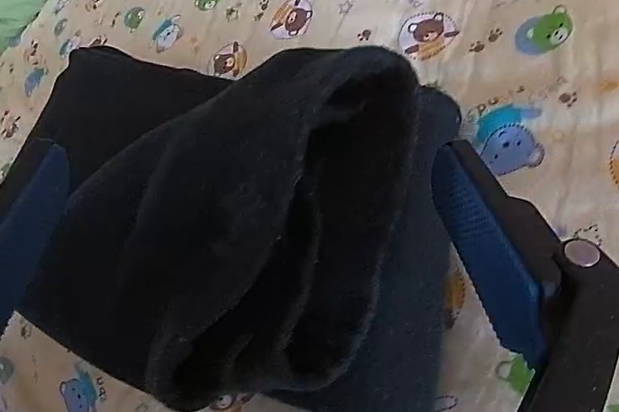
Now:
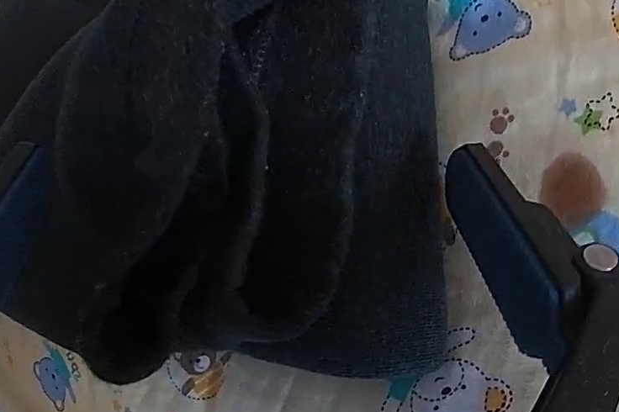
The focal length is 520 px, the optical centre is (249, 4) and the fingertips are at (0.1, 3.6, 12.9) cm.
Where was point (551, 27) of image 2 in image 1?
[559, 161]
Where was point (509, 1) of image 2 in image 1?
[528, 133]
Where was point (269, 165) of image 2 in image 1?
[319, 259]
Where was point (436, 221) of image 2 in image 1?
[439, 313]
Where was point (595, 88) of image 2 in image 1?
[584, 219]
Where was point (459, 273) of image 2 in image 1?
[451, 353]
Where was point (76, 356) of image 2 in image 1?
[116, 385]
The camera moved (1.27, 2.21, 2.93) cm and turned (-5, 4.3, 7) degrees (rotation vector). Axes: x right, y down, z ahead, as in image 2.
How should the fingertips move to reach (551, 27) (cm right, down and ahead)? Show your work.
Same point in image 1: (559, 161)
Lens distortion: too large to triangulate
Estimated depth ≈ 13.6 cm
Right of the camera ≈ 9.0 cm
Down from the camera ≈ 0.7 cm
From the fingertips = (right, down, depth) − fingertips = (9.0, 0.7, 13.6) − (0.1, 3.6, 12.9) = (8.9, -2.9, 0.7) cm
If I closed now, would that point be between the fingertips? no
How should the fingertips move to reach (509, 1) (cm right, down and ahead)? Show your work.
Same point in image 1: (528, 133)
Lens distortion: too large to triangulate
Estimated depth ≈ 15.4 cm
Right of the camera ≈ 8.4 cm
Down from the camera ≈ -0.1 cm
From the fingertips = (right, down, depth) − fingertips = (8.4, -0.1, 15.4) − (0.1, 3.6, 12.9) = (8.3, -3.7, 2.5) cm
If I closed now, would that point be between the fingertips? no
